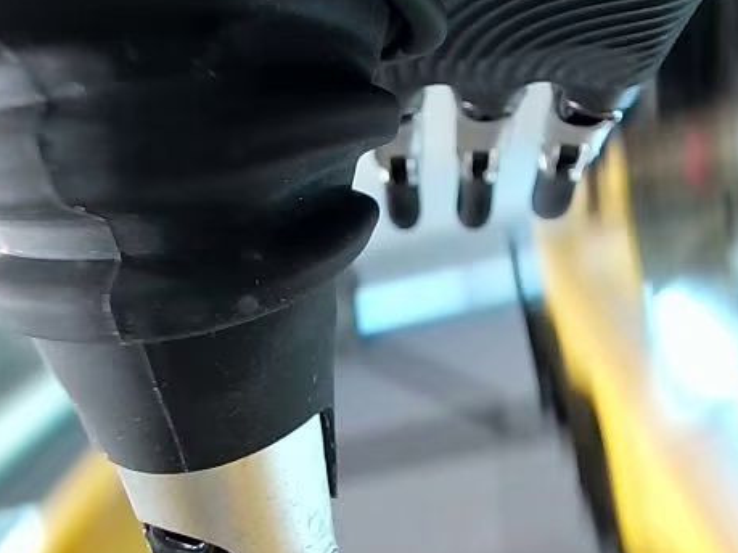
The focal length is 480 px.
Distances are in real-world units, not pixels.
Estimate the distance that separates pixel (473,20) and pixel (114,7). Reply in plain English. Pixel (114,7) lies at a distance from pixel (473,20) of about 0.054 meters.
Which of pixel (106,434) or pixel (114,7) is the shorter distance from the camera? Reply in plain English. When pixel (106,434) and pixel (114,7) are compared by distance to the camera, the closer is pixel (114,7).
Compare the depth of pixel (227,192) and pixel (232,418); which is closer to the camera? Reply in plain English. Of pixel (227,192) and pixel (232,418), the camera is closer to pixel (227,192).
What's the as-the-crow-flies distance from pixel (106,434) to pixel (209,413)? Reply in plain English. Between pixel (106,434) and pixel (209,413), the distance is 0.017 meters.
